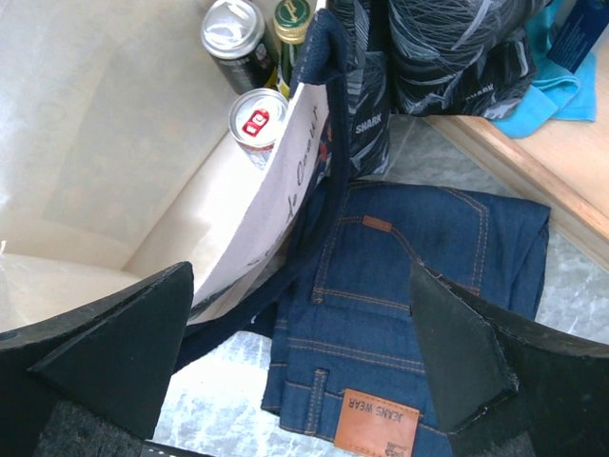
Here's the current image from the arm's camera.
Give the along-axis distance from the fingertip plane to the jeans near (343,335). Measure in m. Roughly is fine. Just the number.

0.07

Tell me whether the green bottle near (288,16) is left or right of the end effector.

left

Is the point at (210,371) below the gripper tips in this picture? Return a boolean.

true

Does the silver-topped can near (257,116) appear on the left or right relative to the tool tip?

left

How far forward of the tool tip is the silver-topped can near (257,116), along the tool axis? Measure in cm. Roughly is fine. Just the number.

18

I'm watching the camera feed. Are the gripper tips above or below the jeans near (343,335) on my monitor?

above

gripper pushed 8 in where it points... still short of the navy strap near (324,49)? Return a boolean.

false

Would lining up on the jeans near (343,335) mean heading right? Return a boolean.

true

